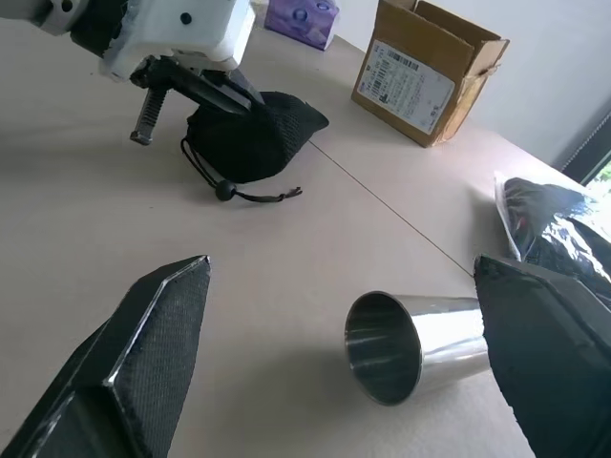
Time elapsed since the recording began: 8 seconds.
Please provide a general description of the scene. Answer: A pale tabletop holds a shiny metal cup lying on its side, a black drawstring pouch, a brown cardboard box with a white label, a purple package and a dark item in clear plastic. Two dark gripper jaws appear in the foreground, and part of another robotic device is visible at the upper left beside the pouch.
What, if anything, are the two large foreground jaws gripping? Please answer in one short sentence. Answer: The foreground jaws are open and are not gripping anything.
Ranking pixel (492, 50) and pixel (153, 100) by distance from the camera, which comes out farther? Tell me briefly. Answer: Probably pixel (492, 50).
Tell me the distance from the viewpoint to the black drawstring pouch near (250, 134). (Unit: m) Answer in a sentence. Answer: Its depth is about 0.290 m.
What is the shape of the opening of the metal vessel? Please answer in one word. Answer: Round
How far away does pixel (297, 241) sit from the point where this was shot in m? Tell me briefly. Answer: Around 0.277 m.
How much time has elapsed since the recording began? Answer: 8 seconds
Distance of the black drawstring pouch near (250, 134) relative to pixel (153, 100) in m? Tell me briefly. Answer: About 0.073 m.
